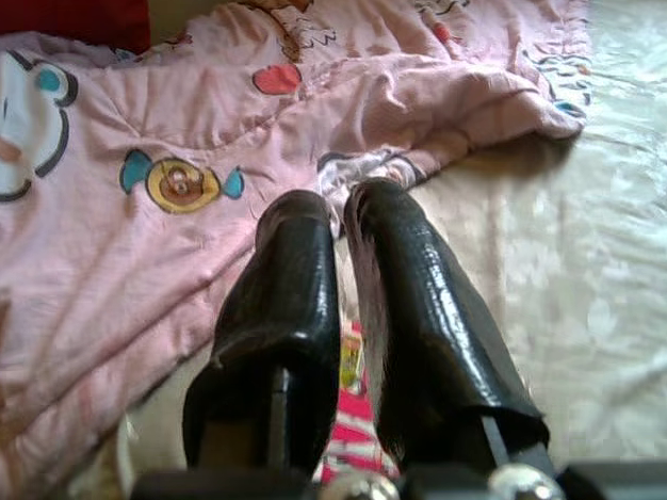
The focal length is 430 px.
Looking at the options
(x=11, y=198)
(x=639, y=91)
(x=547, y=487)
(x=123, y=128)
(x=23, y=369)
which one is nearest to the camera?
(x=547, y=487)

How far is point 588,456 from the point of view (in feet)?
1.007

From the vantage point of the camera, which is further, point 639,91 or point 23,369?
point 639,91

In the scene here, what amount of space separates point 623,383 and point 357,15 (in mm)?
730

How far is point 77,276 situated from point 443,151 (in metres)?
0.417

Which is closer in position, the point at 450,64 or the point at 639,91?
the point at 450,64

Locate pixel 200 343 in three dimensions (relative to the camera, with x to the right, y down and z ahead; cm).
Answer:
(-10.9, 7.6, 34.3)

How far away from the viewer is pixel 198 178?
0.443 metres

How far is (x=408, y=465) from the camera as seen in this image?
3.19 inches

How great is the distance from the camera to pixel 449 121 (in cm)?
52.2

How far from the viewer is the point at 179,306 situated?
351 millimetres

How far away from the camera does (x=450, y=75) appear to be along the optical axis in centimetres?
50.8

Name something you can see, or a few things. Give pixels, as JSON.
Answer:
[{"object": "booklet", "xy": [352, 423]}]

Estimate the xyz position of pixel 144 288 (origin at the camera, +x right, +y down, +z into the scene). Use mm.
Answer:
(-161, 33, 355)

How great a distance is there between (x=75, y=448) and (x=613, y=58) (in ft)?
3.147

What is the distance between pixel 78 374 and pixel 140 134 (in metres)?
0.269

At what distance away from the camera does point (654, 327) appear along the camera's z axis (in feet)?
1.265

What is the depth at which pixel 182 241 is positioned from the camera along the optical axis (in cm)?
39.0
